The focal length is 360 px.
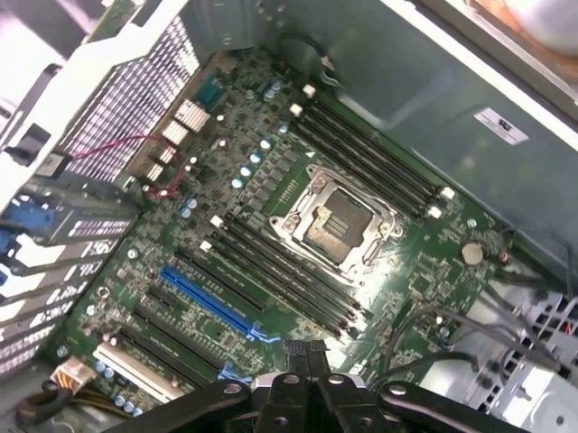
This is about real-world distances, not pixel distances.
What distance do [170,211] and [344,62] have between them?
0.18 meters

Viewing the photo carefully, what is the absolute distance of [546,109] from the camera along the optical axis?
0.563ft

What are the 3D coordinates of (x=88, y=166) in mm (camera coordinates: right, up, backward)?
(-127, 35, -225)

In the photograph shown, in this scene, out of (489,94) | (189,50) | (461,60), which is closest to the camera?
(461,60)

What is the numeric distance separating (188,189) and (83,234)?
99mm

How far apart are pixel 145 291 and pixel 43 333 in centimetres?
8.0

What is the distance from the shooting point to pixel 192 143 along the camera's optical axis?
307 mm

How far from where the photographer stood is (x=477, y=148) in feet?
0.81

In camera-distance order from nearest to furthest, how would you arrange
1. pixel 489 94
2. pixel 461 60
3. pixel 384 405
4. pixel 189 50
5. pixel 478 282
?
pixel 384 405 < pixel 461 60 < pixel 489 94 < pixel 189 50 < pixel 478 282

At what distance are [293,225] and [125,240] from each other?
5.70 inches

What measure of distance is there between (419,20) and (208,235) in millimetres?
220

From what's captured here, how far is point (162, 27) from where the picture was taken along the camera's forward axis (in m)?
0.17

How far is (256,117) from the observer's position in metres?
0.31

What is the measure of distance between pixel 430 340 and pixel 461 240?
9.5 cm

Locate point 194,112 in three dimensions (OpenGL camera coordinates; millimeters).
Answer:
(-74, 86, -279)

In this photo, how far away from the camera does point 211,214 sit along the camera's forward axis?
0.31m

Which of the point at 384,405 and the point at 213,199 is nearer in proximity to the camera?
the point at 384,405

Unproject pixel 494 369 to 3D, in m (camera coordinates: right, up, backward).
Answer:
(0.194, -0.140, -0.332)

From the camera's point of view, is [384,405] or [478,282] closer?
[384,405]

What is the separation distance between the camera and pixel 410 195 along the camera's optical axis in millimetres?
318

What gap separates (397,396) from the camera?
9.2 cm

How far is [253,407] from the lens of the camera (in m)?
0.09
